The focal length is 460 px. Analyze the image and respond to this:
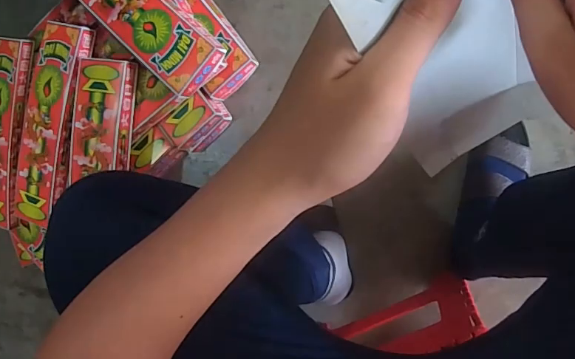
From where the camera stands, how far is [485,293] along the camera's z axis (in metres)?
0.721

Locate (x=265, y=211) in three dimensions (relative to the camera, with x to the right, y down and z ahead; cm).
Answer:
(-1.0, 1.4, 20.5)

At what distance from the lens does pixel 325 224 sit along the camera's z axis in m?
0.676

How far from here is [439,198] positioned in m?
0.729

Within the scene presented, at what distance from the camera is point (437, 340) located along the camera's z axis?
543mm

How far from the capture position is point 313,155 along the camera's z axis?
187mm

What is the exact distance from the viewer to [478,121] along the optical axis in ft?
1.206

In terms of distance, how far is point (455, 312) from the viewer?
1.931ft

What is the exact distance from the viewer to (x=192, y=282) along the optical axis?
22.1 centimetres

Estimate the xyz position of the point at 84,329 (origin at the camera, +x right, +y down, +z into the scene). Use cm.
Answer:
(-11.9, 8.3, 23.0)

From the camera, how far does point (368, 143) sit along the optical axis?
178 mm
